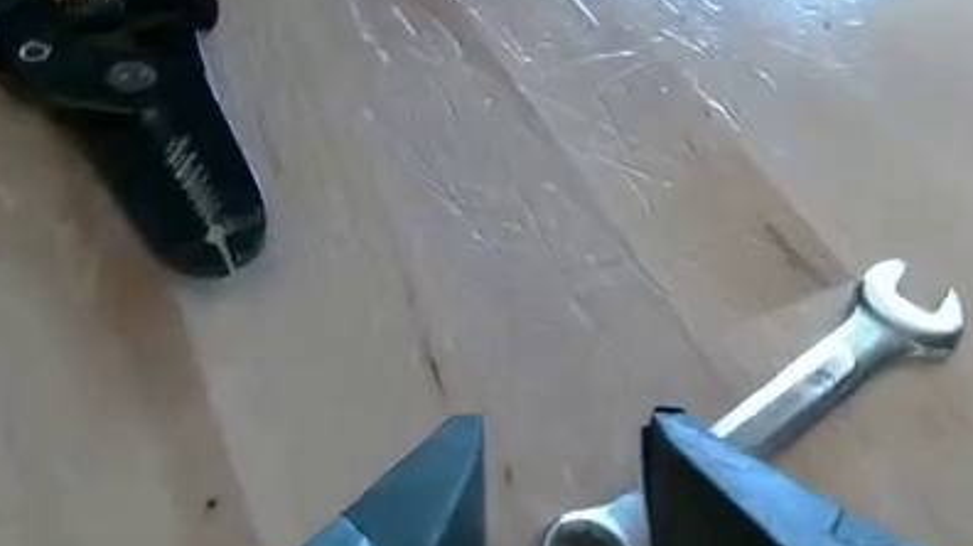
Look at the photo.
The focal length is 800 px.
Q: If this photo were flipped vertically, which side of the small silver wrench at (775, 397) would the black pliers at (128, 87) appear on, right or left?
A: left
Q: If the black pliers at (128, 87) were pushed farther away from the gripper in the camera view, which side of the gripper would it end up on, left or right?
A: left
